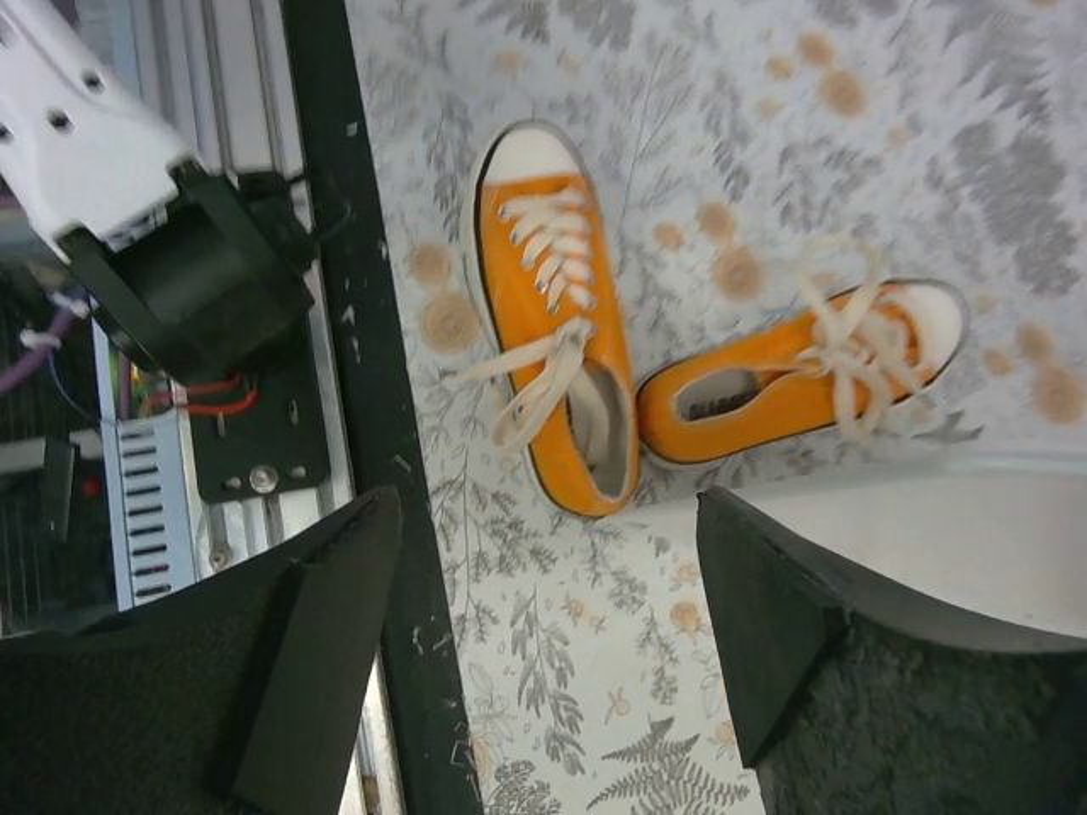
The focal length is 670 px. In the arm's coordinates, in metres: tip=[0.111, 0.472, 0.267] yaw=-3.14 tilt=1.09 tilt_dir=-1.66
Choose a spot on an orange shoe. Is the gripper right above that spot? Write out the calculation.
Orange shoe: pixel (530, 219)
Where the gripper would land: (477, 535)
Offset right in the picture ≈ 0.024 m
Offset up in the picture ≈ 0.181 m
Picture right, in the arm's axes = (cos(yaw), sin(yaw)) = (cos(-3.14), sin(-3.14)) = (-1.000, -0.002)
Picture up, in the arm's axes = (-sin(yaw), cos(yaw)) = (0.002, -1.000)
Move = offset right × picture right + offset up × picture up = 0.024 × (-1.000, -0.002) + 0.181 × (0.002, -1.000) = (-0.024, -0.181) m
Goal = tip + move = (0.111, 0.472) + (-0.024, -0.181) = (0.087, 0.291) m
Length of the move = √((-0.024)² + (-0.181)²) = 0.183 m
Lined up (within 0.02 m)? 0.183 ≥ 0.02, so no
